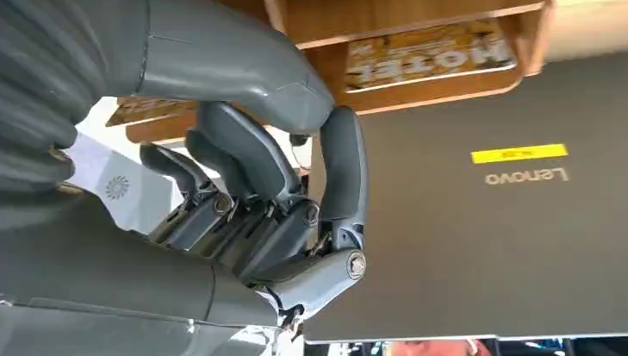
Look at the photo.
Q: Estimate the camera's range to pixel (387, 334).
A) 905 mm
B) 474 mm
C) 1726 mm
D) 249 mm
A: D
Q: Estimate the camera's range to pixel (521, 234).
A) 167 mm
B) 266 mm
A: B
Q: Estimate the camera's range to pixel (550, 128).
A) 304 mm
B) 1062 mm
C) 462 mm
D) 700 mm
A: A
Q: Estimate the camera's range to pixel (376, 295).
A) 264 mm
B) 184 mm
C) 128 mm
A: A
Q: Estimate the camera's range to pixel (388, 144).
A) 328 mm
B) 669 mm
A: A
